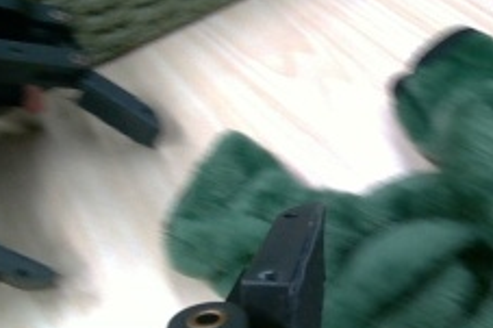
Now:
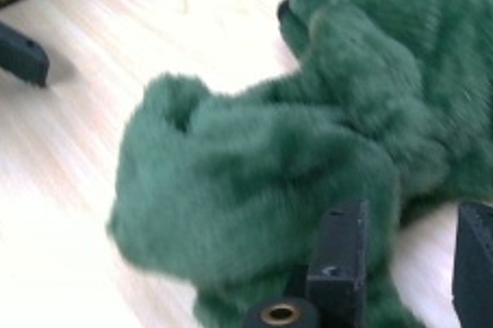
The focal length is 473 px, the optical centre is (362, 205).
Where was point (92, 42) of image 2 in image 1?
[200, 101]
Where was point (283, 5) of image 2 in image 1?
[397, 82]
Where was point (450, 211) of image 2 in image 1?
out of view
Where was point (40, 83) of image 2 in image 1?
[150, 145]
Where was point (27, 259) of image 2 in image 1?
out of view
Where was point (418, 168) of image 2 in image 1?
out of view
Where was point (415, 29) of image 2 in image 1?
out of view
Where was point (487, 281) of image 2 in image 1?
on the gripper
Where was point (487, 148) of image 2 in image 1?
out of view
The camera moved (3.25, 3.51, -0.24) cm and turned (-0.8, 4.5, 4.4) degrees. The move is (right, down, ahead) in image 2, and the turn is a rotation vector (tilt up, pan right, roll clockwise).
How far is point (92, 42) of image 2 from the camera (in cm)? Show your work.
Match in image 1: (200, 101)
Lens distortion: small
With the camera's turn undone = (200, 101) rotated by (0.8, -4.5, -4.4) degrees = (149, 105)
Shift in y = 105 − 42 = 63 px
Pixels from centre = 105 − 205 = -100 px
Depth = (focal length × move down − pixels from centre × move ahead) ÷ shift = (473 × 3.51 − (-100) × (-0.24)) ÷ 63 = (1660.23 − 24) ÷ 63 = 1636.23 ÷ 63 = 26.0 cm
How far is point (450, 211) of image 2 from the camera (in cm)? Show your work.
Match in image 1: out of view, so can't triangulate
Depth ≈ 18.0 cm
